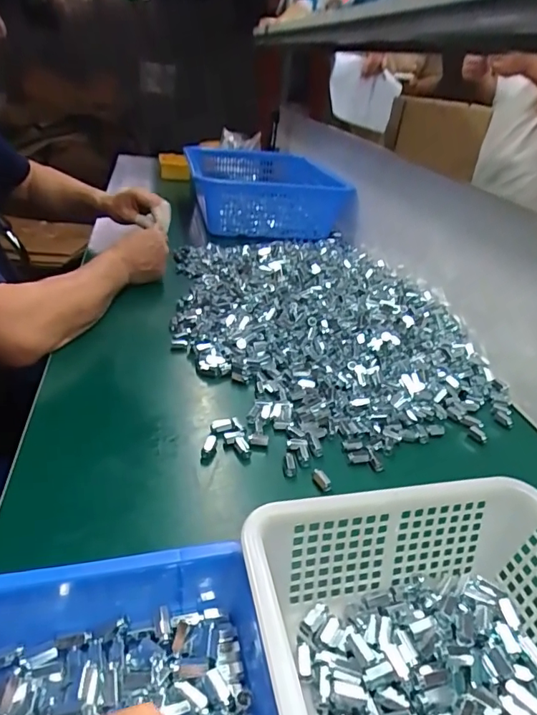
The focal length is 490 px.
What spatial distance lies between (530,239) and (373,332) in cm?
22.3

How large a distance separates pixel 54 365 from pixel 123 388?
105 millimetres

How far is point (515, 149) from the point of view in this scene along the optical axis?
56.31 inches

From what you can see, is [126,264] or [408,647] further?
[126,264]

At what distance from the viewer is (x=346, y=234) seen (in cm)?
115.5

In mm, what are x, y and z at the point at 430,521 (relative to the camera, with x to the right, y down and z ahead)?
(122, 123, 365)

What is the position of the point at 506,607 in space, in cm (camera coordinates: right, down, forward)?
(17.4, 18.3, 35.5)

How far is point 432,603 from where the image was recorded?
356 millimetres

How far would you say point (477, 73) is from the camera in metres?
1.445

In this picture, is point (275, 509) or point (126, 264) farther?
point (126, 264)

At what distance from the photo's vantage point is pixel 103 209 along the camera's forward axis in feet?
3.176

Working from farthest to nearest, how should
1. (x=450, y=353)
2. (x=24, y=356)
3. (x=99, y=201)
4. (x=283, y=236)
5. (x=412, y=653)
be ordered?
(x=283, y=236), (x=99, y=201), (x=450, y=353), (x=24, y=356), (x=412, y=653)

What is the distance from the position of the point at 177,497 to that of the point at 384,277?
1.821 feet

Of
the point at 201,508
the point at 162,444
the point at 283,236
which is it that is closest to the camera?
the point at 201,508

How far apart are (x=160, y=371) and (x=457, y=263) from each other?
0.481 m

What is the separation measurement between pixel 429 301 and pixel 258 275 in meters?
0.268

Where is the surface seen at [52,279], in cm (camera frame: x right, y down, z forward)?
(-27.7, -10.0, 62.3)

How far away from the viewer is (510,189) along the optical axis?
4.891ft

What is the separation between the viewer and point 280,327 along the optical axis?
26.87 inches

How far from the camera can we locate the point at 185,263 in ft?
2.953

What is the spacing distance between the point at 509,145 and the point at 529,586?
4.863 feet

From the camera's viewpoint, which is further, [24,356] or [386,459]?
[24,356]

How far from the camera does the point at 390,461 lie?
1.650 feet
